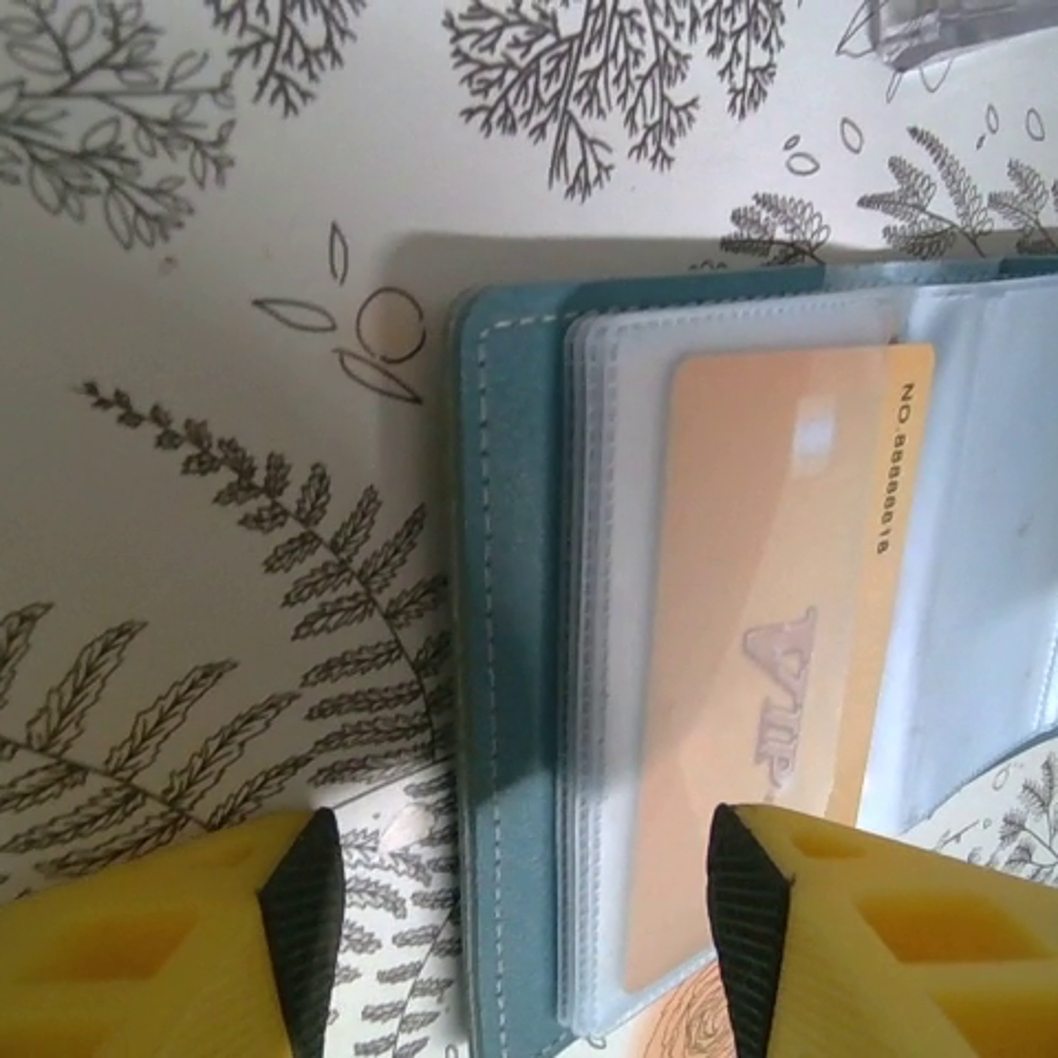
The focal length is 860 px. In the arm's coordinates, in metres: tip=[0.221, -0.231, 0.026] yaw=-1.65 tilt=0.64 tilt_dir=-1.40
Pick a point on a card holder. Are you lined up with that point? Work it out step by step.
Card holder: at (508, 662)
Going straight down, the gripper lands at: (492, 814)
Error right in the image: about 0.002 m
Error up in the image: about 0.019 m
Image right, in the arm's axes = (cos(yaw), sin(yaw)) = (cos(-1.65), sin(-1.65)) = (-0.079, -0.997)
Image up, in the arm's axes = (-sin(yaw), cos(yaw)) = (0.997, -0.079)
Move = error right * image right + error up * image up = 0.002 * (-0.079, -0.997) + 0.019 * (0.997, -0.079) = (0.019, -0.003) m
Goal = tip + move = (0.221, -0.231) + (0.019, -0.003) = (0.240, -0.234) m
Length of the move = sqrt(0.019^2 + (-0.003)^2) = 0.019 m
Lined up (within 0.02 m)? 0.019 < 0.02, so yes
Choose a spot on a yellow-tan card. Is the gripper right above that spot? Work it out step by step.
Yellow-tan card: at (768, 662)
Going straight down, the gripper lands at: (492, 814)
Error right in the image: about 0.042 m
Error up in the image: about 0.008 m
Image right, in the arm's axes = (cos(yaw), sin(yaw)) = (cos(-1.65), sin(-1.65)) = (-0.079, -0.997)
Image up, in the arm's axes = (-sin(yaw), cos(yaw)) = (0.997, -0.079)
Move = error right * image right + error up * image up = 0.042 * (-0.079, -0.997) + 0.008 * (0.997, -0.079) = (0.005, -0.043) m
Goal = tip + move = (0.221, -0.231) + (0.005, -0.043) = (0.226, -0.274) m
Length of the move = sqrt(0.005^2 + (-0.043)^2) = 0.043 m
Lined up (within 0.02 m)? 0.043 >= 0.02, so no
